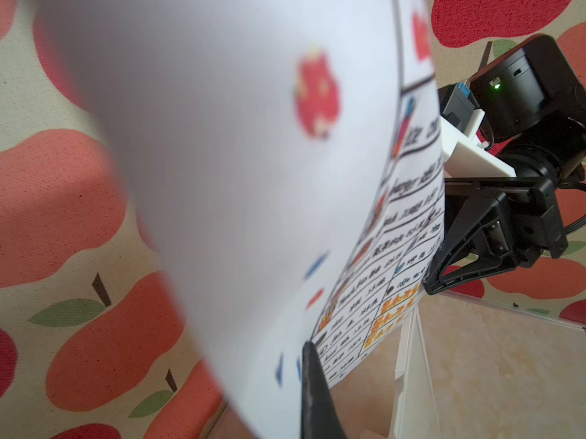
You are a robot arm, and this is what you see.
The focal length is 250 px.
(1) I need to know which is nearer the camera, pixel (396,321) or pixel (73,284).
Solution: pixel (396,321)
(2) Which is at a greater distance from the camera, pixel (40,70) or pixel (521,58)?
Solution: pixel (40,70)
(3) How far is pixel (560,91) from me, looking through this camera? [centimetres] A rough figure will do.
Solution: 17
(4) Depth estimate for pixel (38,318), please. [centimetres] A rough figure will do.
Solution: 28
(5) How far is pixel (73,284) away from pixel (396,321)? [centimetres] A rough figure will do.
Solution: 36
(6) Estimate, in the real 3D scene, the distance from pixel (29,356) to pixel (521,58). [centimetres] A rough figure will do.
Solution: 53
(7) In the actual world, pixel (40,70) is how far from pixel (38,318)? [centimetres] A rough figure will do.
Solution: 25
